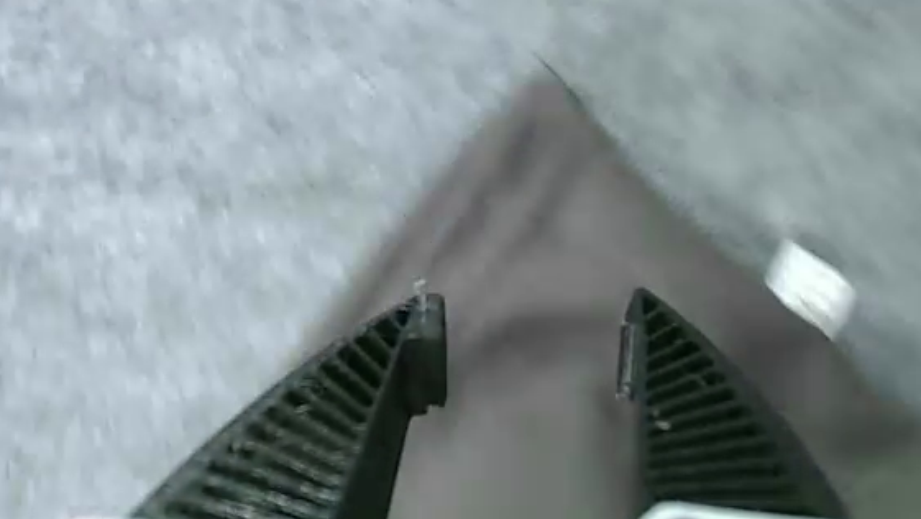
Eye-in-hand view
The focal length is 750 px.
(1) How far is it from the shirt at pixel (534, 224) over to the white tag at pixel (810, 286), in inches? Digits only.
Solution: 2.5
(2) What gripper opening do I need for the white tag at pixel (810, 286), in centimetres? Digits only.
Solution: 1.3
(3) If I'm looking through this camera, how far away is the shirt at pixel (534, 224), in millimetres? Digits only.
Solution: 169
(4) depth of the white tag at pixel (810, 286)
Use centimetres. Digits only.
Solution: 16.9
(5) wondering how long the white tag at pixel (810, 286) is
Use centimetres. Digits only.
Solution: 2.3
